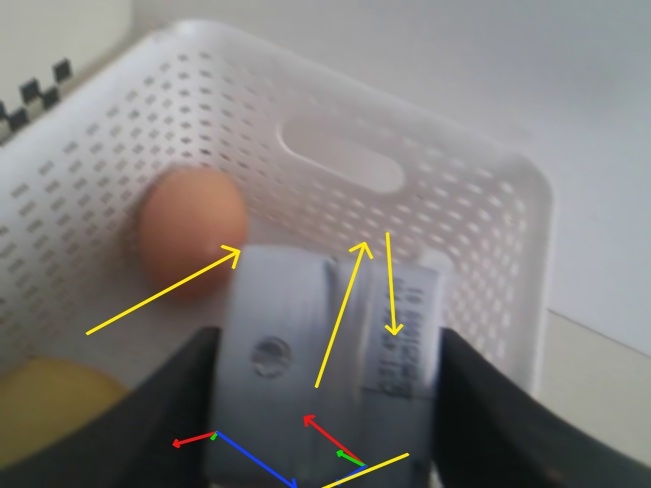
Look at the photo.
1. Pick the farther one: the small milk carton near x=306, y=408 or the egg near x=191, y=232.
The egg is the more distant one.
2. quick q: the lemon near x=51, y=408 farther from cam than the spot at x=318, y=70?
no
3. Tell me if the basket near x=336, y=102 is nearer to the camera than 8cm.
no
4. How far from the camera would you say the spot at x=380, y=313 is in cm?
9.4cm from the camera.
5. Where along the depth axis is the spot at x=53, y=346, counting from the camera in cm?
18.3cm or so.
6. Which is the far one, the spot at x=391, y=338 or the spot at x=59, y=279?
The spot at x=59, y=279 is further.
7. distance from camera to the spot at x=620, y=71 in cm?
16.2cm.
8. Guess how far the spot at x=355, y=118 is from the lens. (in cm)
It's about 18.3cm away.
